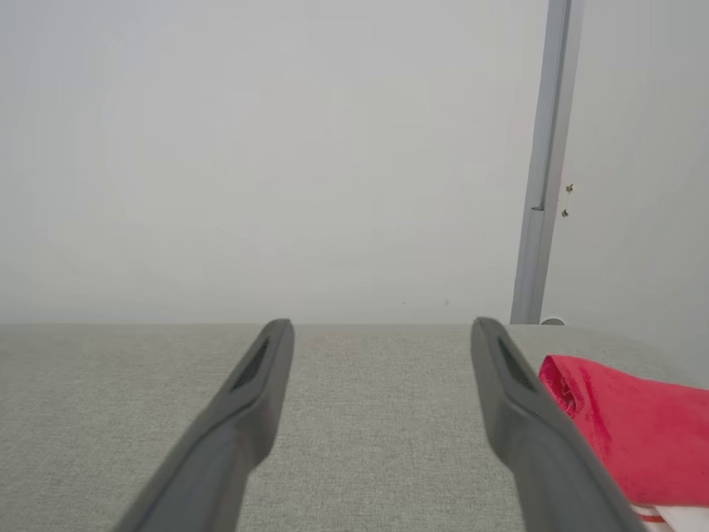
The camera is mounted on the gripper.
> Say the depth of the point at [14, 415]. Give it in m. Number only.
0.340
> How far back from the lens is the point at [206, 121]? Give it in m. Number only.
0.592
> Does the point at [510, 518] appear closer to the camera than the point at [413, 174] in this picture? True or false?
true
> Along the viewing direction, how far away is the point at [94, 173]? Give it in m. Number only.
0.619
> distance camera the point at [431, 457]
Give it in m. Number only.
0.288
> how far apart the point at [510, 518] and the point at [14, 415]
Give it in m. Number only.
0.370
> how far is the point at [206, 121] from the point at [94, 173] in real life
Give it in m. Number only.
0.176
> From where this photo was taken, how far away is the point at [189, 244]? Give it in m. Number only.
0.650
